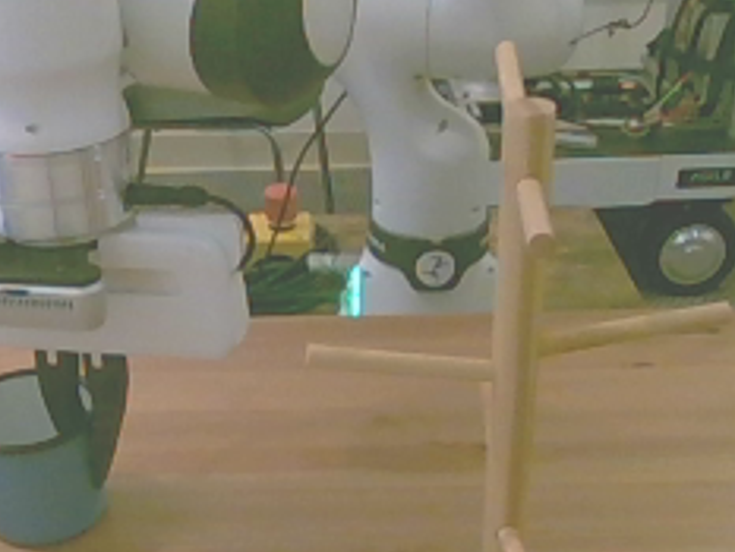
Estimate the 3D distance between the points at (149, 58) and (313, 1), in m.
0.096
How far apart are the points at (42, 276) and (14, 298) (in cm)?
2.3
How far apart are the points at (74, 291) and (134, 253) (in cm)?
4.5
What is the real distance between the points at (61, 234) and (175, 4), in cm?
13.1
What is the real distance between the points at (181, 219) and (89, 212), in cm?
5.1
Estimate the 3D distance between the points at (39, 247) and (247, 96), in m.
0.138
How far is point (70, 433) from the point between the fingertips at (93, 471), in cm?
3.6
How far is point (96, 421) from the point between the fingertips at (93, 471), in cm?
4.7
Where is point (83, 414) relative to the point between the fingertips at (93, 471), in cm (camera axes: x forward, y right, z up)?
-3.4, -0.1, 3.6
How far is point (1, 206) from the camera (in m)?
0.635
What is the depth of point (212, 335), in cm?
67.3
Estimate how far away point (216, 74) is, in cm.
63.0
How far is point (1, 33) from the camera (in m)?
0.584
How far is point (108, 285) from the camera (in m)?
0.674
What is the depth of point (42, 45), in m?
0.587
